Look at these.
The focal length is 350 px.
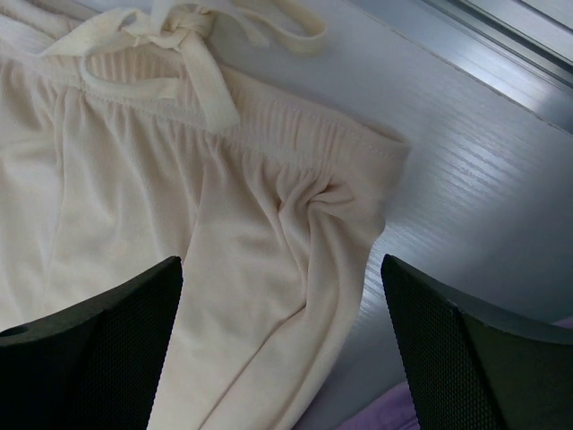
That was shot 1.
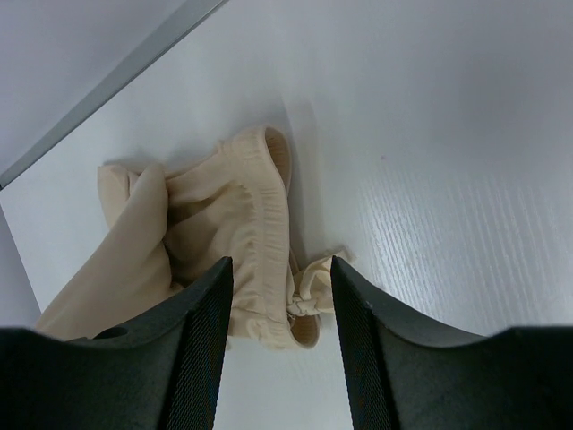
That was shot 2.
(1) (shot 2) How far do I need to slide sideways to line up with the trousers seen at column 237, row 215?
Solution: 36 mm to the left
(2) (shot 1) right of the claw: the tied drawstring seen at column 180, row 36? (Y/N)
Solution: N
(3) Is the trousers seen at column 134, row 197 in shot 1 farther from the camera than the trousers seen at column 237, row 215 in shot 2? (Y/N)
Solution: N
